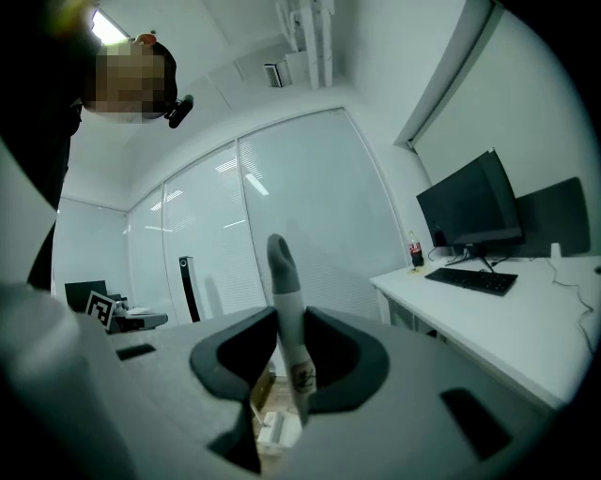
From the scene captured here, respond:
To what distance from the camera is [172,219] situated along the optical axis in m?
1.27

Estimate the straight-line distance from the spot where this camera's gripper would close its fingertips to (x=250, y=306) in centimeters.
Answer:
116.1

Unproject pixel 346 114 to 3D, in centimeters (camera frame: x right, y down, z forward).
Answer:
(47.0, -121.0, 107.4)

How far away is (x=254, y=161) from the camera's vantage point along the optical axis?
1167 mm

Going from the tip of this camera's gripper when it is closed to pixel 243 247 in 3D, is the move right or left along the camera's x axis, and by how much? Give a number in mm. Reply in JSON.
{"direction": "left", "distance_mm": 434}

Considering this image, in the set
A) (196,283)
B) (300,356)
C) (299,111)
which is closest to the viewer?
(300,356)

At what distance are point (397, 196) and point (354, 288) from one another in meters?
0.78

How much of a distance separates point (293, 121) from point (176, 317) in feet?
7.93

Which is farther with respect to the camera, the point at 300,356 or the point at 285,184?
the point at 285,184

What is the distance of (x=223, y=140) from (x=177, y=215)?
954mm

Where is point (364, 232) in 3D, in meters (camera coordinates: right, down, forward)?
(0.497, -0.048, 0.990)

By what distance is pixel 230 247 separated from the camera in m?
1.14

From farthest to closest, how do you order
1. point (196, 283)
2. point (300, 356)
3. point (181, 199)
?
point (181, 199), point (196, 283), point (300, 356)

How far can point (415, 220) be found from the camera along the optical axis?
90.5 cm

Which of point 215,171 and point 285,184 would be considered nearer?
point 285,184

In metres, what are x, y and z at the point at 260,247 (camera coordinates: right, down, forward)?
(-0.292, 0.067, 1.101)

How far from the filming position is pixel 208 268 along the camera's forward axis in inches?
45.71

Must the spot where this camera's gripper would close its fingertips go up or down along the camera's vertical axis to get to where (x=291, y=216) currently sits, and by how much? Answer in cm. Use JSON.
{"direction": "up", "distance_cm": 23.4}

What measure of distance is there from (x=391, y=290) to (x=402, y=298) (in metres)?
0.12

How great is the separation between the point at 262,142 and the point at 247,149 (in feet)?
0.53

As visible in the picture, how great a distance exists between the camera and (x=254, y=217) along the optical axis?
1126 mm

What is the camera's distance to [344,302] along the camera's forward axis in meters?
0.98

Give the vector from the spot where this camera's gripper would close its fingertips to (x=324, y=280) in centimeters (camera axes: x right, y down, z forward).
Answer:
(20.5, 25.1, 90.4)

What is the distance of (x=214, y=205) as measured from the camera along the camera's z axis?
3.913 ft

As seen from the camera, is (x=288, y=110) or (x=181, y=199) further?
(x=181, y=199)

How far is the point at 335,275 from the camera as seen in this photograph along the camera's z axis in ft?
3.29

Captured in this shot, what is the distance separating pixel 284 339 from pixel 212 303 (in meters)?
1.39
